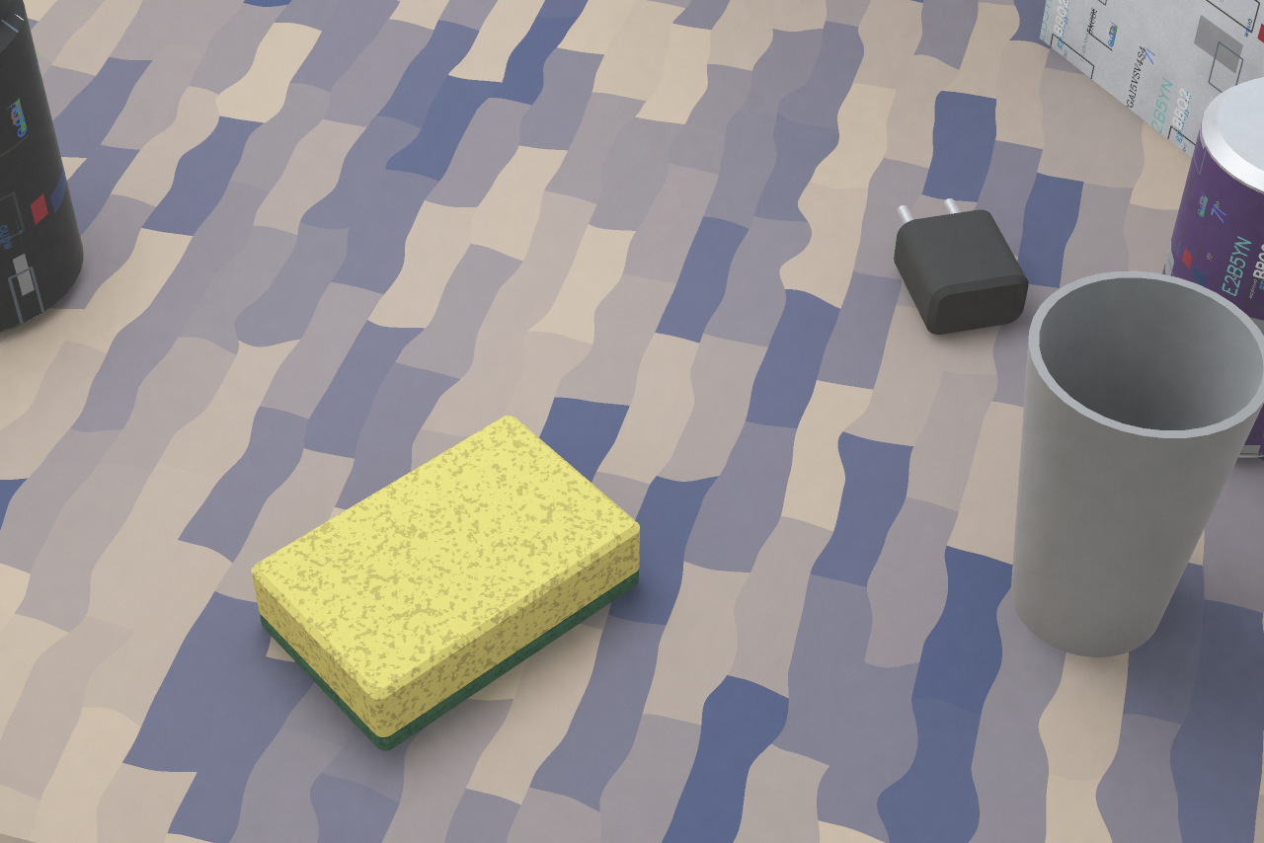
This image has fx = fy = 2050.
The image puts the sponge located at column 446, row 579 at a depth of 64.1 centimeters.
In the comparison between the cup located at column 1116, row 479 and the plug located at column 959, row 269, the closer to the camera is the cup.
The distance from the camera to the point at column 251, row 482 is 70.9 centimeters.
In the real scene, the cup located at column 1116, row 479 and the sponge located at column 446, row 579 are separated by 20.7 centimeters, point to point.
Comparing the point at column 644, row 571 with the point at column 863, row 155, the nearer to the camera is the point at column 644, row 571.
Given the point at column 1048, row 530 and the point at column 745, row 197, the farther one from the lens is the point at column 745, row 197.
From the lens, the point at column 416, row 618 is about 63.0 centimeters away.
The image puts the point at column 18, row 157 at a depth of 71.5 centimeters.
